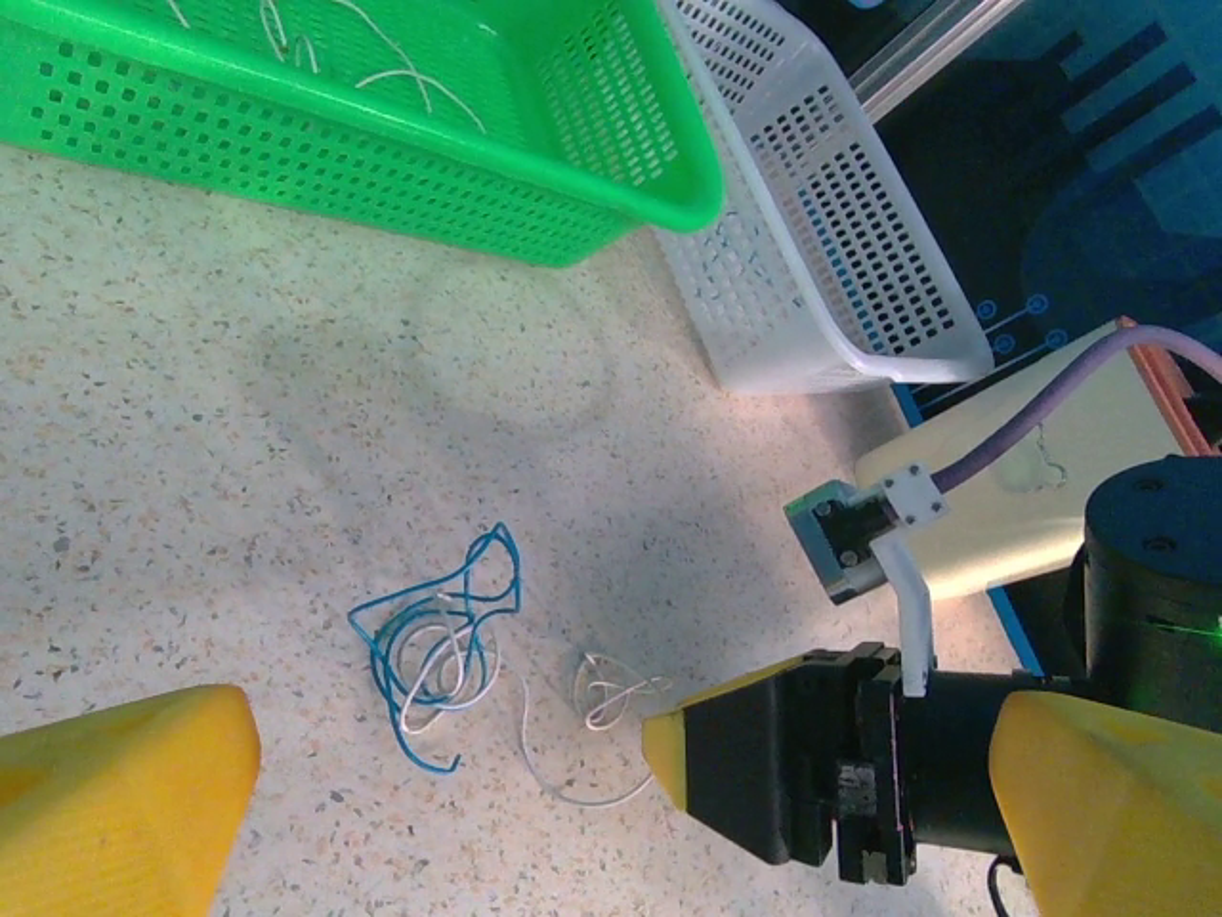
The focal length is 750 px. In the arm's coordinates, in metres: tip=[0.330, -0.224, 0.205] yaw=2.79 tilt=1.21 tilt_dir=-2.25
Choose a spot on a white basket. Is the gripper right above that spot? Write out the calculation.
White basket: pixel (825, 329)
Going straight down, the gripper lands at: (193, 863)
Offset right in the picture ≈ 0.211 m
Offset up in the picture ≈ 0.266 m
Picture right, in the arm's axes = (cos(yaw), sin(yaw)) = (cos(2.79), sin(2.79)) = (-0.939, 0.344)
Picture up, in the arm's axes = (-sin(yaw), cos(yaw)) = (-0.344, -0.939)
Move = offset right × picture right + offset up × picture up = 0.211 × (-0.939, 0.344) + 0.266 × (-0.344, -0.939) = (-0.290, -0.177) m
New position = tip + move = (0.330, -0.224) + (-0.290, -0.177) = (0.040, -0.401) m
Length of the move = √((-0.290)² + (-0.177)²) = 0.340 m
Lined up (within 0.02 m)? 0.340 ≥ 0.02, so no
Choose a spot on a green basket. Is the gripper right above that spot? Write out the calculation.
Green basket: pixel (592, 151)
Going straight down, the gripper lands at: (193, 863)
Offset right in the picture ≈ 0.097 m
Offset up in the picture ≈ 0.398 m
Picture right, in the arm's axes = (cos(yaw), sin(yaw)) = (cos(2.79), sin(2.79)) = (-0.939, 0.344)
Picture up, in the arm's axes = (-sin(yaw), cos(yaw)) = (-0.344, -0.939)
Move = offset right × picture right + offset up × picture up = 0.097 × (-0.939, 0.344) + 0.398 × (-0.344, -0.939) = (-0.228, -0.340) m
New position = tip + move = (0.330, -0.224) + (-0.228, -0.340) = (0.102, -0.564) m
Length of the move = √((-0.228)² + (-0.340)²) = 0.409 m
Lined up (within 0.02 m)? 0.409 ≥ 0.02, so no
